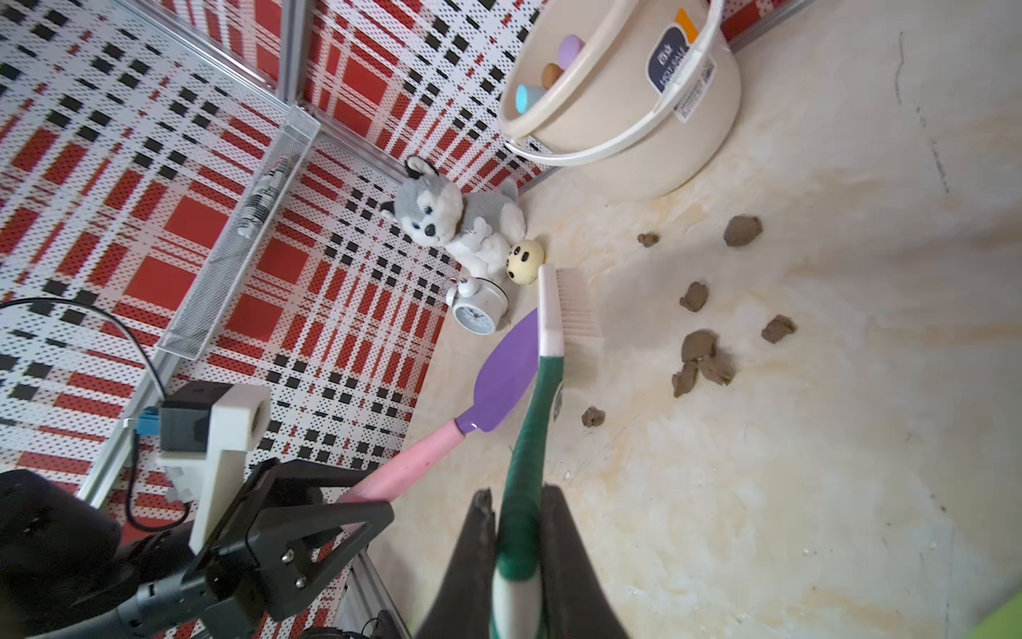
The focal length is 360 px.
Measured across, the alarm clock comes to nine centimetres.
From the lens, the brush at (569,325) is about sixteen centimetres away.
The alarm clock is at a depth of fifty-five centimetres.
